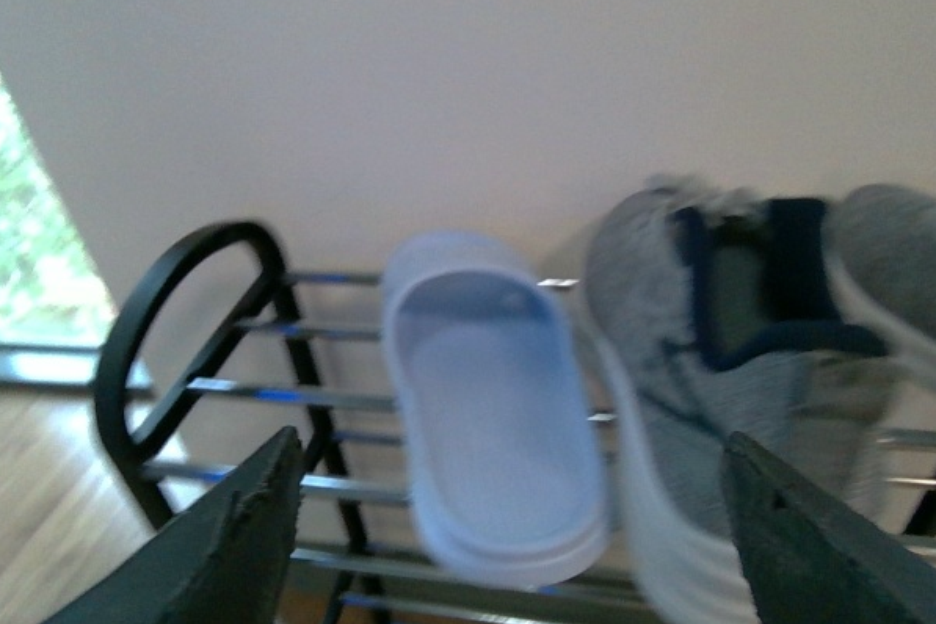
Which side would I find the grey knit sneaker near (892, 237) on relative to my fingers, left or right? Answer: right
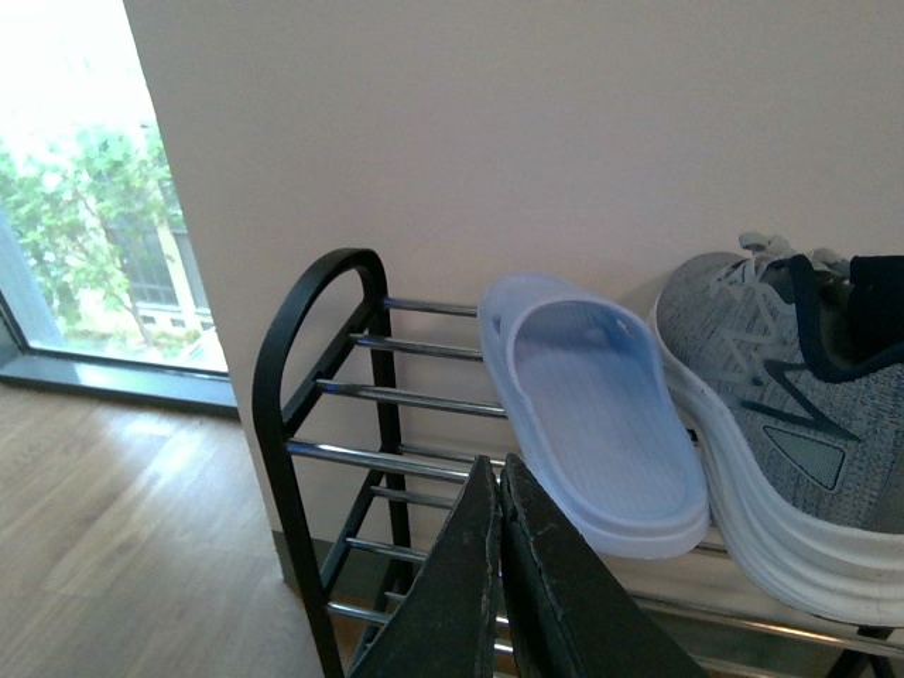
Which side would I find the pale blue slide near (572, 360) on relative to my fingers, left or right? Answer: right
